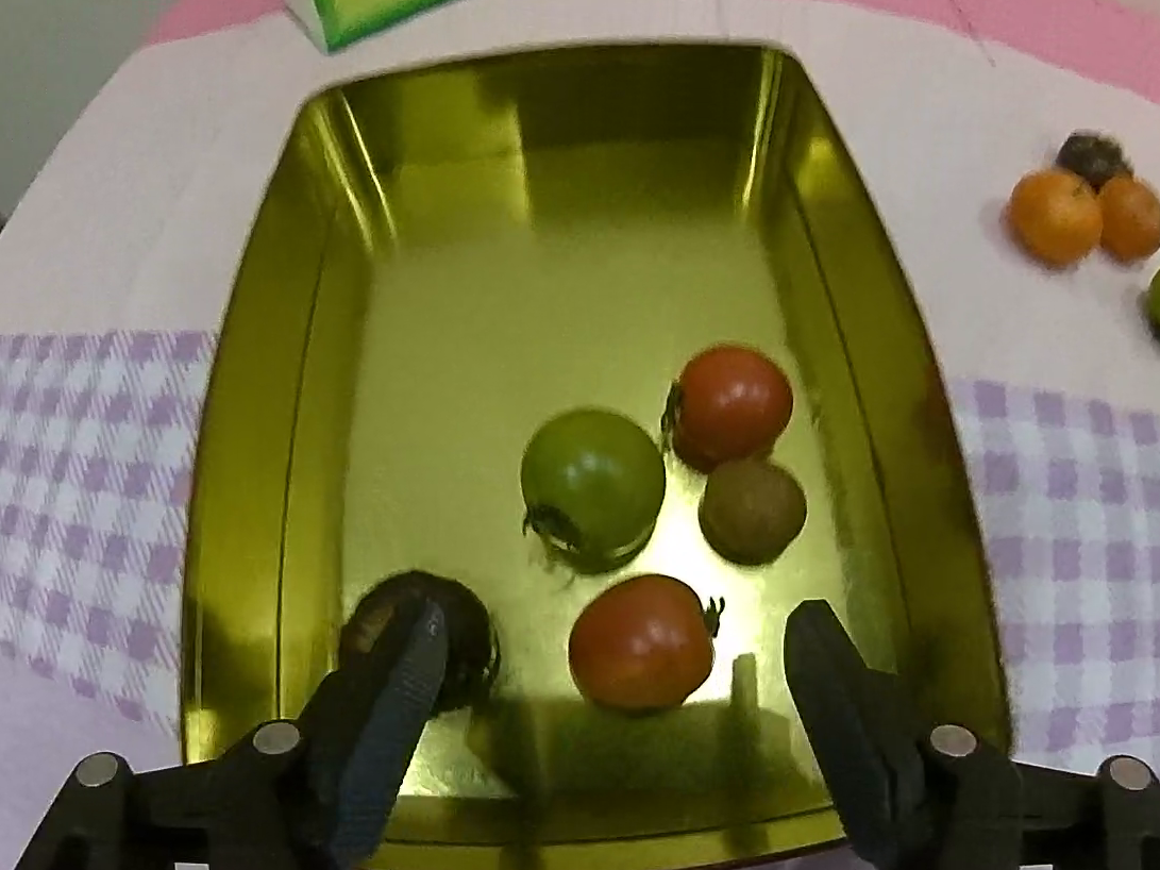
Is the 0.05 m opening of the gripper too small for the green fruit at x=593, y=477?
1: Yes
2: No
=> 2: No
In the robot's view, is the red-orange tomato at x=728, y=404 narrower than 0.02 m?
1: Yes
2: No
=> 2: No
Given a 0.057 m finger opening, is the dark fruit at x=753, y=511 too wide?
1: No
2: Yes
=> 1: No
